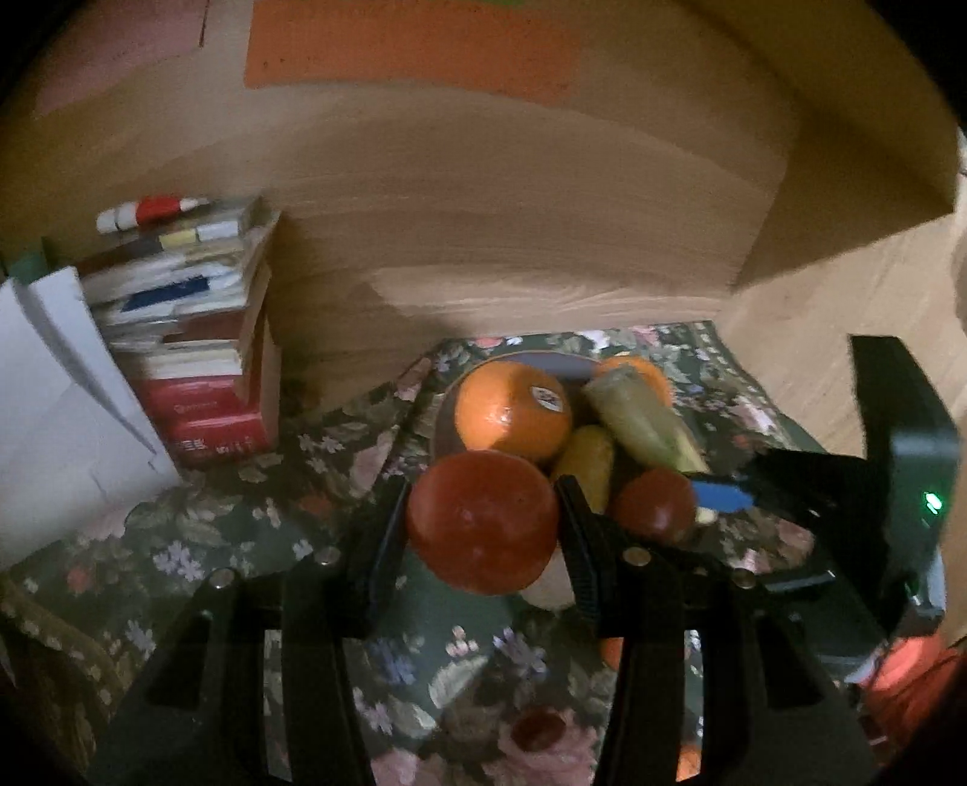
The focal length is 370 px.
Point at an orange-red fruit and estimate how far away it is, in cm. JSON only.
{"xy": [482, 522], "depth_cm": 9.1}
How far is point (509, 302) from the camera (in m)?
0.311
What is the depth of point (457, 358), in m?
0.283
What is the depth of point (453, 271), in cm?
27.2
